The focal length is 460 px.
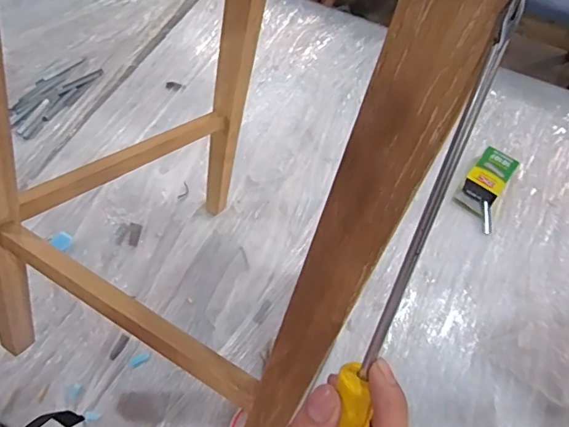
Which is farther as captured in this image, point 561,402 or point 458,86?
point 561,402

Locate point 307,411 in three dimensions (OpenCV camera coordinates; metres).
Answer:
(0.012, 0.102, 0.239)

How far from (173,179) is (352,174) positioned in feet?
2.473

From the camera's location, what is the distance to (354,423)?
0.239m

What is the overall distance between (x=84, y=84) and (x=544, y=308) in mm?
1086

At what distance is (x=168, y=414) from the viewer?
757 millimetres

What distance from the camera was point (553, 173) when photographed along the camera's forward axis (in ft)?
3.355

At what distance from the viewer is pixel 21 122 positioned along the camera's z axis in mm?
1007

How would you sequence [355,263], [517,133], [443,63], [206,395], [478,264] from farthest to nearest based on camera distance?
1. [517,133]
2. [478,264]
3. [206,395]
4. [355,263]
5. [443,63]

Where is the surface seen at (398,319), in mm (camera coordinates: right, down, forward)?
(205, 190, 835)

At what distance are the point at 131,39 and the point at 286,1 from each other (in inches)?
16.89

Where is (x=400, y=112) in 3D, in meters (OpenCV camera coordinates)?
(0.053, -0.046, 0.213)

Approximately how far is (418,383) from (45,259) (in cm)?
61.5

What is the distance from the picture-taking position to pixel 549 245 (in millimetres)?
936

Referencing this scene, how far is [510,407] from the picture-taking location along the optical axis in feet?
2.541

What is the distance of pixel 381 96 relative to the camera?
0.213 metres

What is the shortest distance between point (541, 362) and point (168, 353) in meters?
0.682

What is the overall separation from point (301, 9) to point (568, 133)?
744 mm

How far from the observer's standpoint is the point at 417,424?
2.487 feet

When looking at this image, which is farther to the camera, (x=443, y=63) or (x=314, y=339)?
(x=314, y=339)

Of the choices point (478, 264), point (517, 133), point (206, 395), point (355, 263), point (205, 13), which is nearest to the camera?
point (355, 263)

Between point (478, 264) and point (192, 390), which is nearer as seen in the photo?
point (192, 390)

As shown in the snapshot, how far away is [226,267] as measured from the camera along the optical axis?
875 mm
